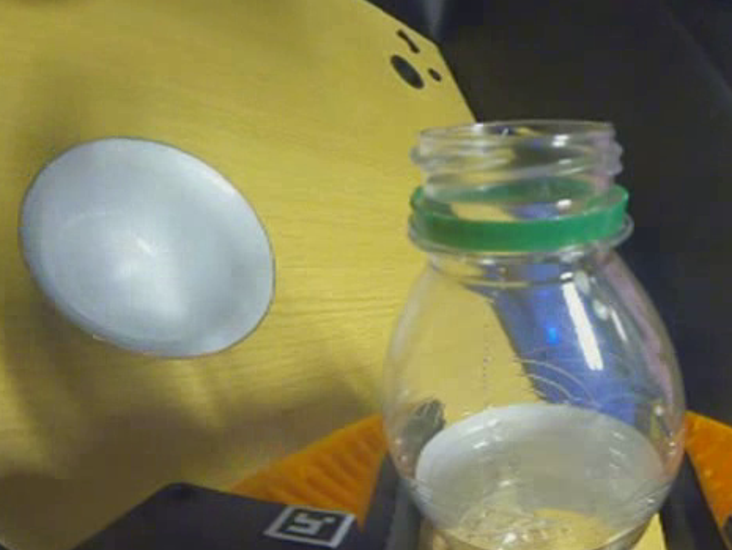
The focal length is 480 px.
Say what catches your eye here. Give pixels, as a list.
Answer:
- water bottle [534, 355]

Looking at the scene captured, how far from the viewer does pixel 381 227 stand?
0.320 m

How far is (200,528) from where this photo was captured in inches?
3.01

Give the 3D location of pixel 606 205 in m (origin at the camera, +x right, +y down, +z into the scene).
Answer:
(0.044, -0.015, 0.079)

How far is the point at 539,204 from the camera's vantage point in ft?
0.254

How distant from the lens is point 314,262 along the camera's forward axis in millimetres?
258

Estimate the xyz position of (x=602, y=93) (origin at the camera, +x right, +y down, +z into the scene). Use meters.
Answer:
(0.230, -0.214, 0.413)

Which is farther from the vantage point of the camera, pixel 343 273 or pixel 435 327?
pixel 343 273

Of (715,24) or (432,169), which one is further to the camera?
(715,24)

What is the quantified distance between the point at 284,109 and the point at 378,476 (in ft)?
0.863

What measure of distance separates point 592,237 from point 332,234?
211 millimetres

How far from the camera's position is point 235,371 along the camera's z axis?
19.6cm

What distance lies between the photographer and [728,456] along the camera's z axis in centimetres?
8.4

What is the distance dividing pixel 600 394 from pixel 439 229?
1.86 inches

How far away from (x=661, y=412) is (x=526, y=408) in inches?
1.20

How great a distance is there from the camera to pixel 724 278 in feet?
1.127

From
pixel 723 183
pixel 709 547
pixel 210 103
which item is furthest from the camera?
pixel 723 183

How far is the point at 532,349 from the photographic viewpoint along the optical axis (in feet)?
0.274
